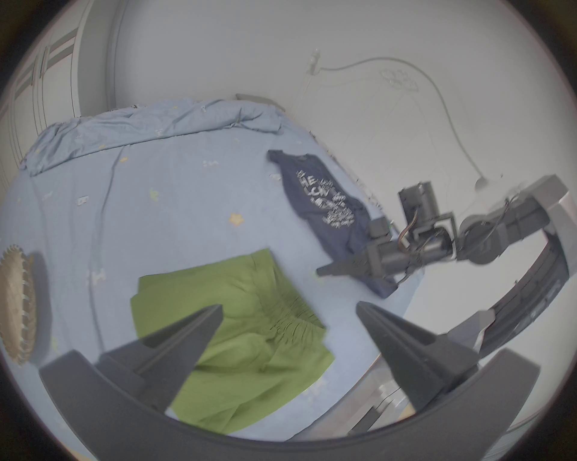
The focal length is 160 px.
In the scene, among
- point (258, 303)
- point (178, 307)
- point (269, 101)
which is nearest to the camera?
point (178, 307)

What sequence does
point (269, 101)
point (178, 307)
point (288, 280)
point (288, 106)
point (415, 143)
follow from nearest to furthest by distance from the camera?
point (178, 307) → point (288, 280) → point (415, 143) → point (288, 106) → point (269, 101)

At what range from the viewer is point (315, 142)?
0.899 metres

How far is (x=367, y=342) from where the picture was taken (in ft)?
0.951

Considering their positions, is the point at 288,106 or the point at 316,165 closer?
the point at 316,165

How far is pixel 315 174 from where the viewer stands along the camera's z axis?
594 millimetres

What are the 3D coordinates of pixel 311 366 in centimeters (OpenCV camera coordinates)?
(4.0, 23.8, 21.6)

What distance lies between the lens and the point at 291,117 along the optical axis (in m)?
1.087

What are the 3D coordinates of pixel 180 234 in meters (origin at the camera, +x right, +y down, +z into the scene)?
(-0.227, 0.009, 0.287)

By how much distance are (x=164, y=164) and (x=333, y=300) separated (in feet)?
1.974

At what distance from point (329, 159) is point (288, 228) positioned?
60.1cm

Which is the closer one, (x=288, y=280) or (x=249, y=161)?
(x=288, y=280)

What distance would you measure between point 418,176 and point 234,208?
0.729 meters

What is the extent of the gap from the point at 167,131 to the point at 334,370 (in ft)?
2.912

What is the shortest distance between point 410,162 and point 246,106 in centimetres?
83.2

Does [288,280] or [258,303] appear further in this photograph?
[288,280]

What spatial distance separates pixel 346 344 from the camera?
0.275m

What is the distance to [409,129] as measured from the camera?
1.615ft

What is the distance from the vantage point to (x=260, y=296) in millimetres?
278

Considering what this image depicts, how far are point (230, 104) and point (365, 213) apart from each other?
0.830 meters

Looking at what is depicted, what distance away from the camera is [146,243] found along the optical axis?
9.62 inches

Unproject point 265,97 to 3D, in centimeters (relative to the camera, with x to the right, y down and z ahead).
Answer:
(-24.1, -138.2, 130.1)

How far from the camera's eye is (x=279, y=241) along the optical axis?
14.67 inches
